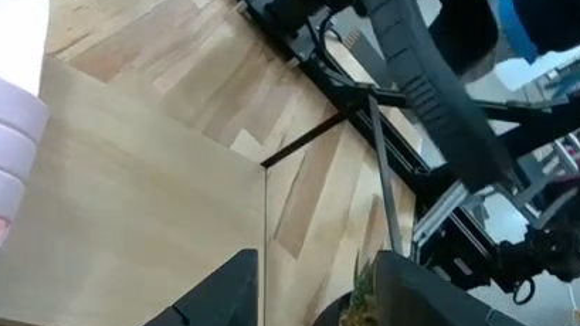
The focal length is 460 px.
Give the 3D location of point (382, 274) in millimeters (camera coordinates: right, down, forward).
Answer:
(20, 24, 97)

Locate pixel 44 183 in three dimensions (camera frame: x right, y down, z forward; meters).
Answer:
(-0.159, 0.013, 0.293)

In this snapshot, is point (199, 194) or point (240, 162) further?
point (240, 162)

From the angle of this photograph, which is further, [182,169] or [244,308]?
[182,169]

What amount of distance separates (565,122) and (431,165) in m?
0.234

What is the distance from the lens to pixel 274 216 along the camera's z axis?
514 mm

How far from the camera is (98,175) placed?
0.323m

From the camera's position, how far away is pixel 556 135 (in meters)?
0.660

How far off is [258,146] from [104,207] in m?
0.260

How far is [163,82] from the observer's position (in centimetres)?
49.1

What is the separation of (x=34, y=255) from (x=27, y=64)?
0.122m

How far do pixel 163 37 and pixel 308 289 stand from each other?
32.5 cm

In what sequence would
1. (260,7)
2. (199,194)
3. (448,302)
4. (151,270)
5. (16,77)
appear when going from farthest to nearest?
(260,7)
(199,194)
(151,270)
(16,77)
(448,302)

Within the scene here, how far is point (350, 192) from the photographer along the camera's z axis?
2.144 ft

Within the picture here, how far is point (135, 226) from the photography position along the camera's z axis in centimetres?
32.3

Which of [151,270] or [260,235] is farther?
[260,235]

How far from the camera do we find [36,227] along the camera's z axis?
0.275 m

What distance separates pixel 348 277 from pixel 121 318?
0.325 m

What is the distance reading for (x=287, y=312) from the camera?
17.91 inches

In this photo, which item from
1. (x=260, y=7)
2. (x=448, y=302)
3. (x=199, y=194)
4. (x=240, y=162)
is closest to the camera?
(x=448, y=302)

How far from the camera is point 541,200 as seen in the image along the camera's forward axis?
286.9 centimetres

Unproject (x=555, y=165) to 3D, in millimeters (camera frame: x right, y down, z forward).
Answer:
(1658, 16, 2883)

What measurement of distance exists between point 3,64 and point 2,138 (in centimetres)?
7.0
